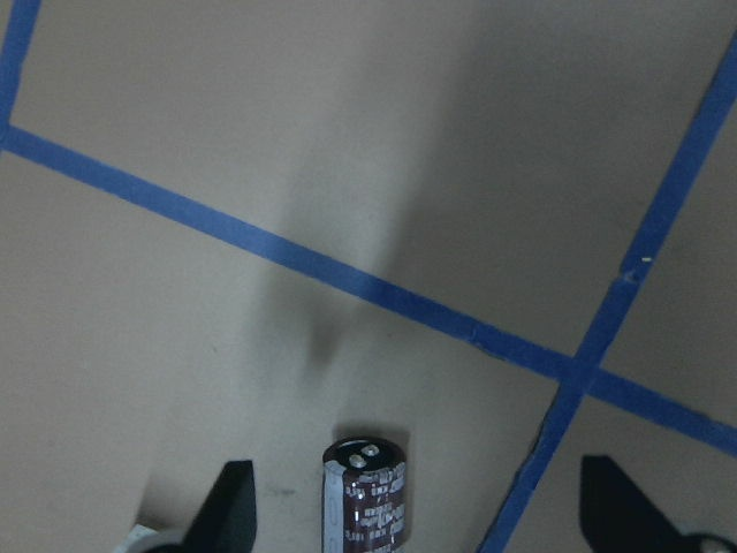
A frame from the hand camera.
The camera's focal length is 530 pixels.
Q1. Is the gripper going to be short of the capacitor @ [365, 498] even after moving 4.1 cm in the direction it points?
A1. no

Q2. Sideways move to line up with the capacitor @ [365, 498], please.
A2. left: 1.4 cm

